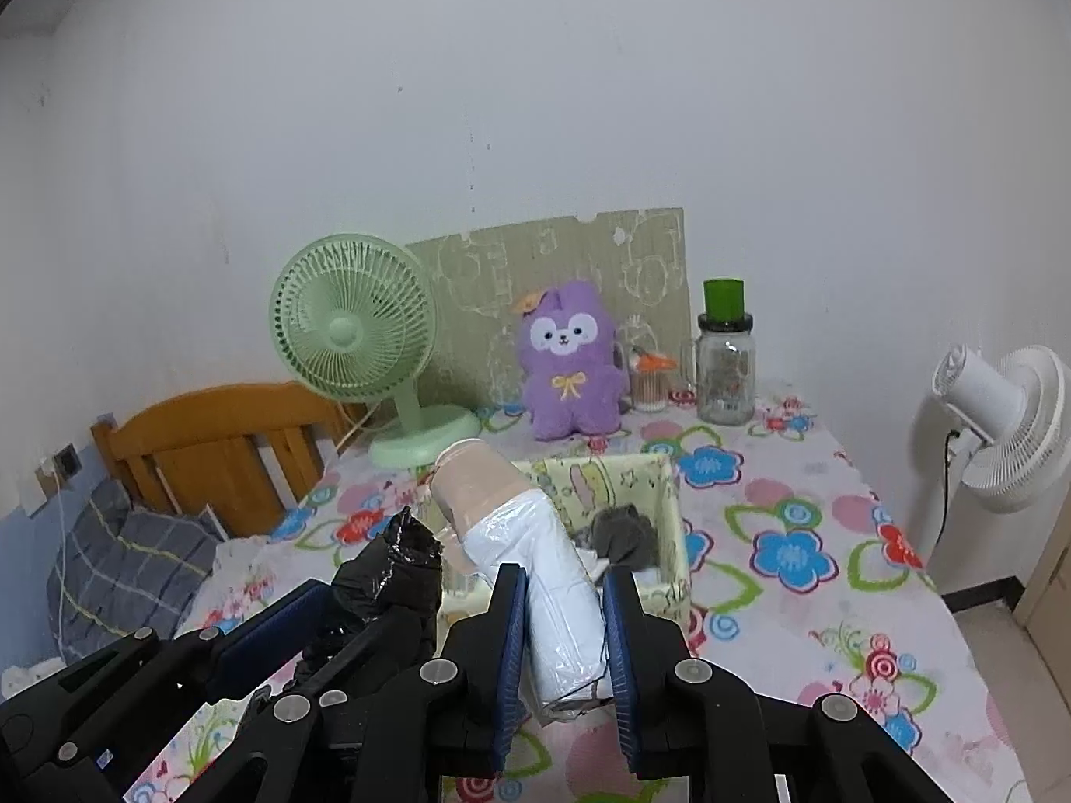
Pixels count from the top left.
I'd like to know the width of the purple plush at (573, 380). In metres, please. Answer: Approx. 0.127 m.
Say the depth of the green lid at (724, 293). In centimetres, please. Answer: Approx. 53.2 cm.
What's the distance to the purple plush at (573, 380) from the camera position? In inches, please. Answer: Approx. 24.0 in.
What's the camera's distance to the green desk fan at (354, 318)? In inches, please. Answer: Approx. 19.1 in.
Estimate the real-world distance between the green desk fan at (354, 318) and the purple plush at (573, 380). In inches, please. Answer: Approx. 11.2 in.
